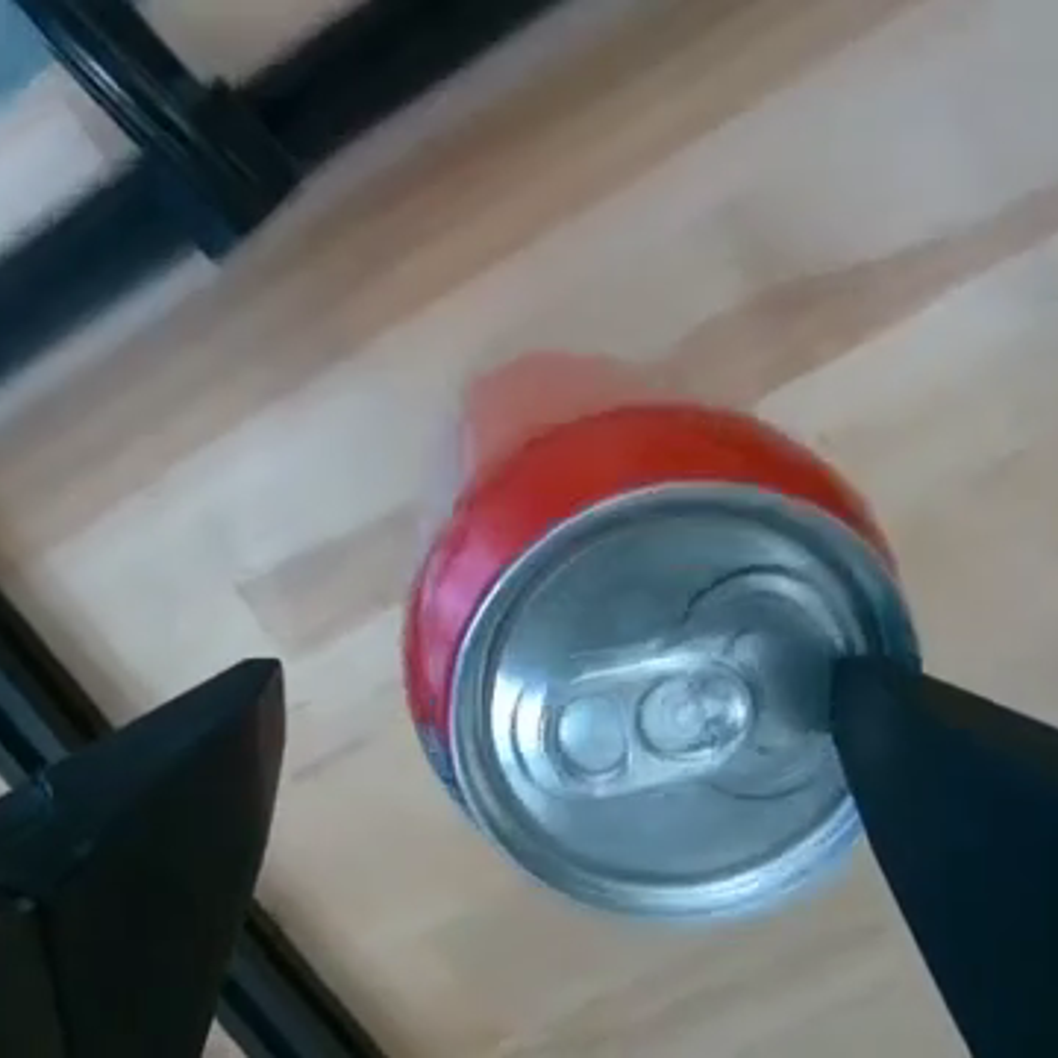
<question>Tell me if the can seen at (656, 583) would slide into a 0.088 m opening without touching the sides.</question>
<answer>Yes.</answer>
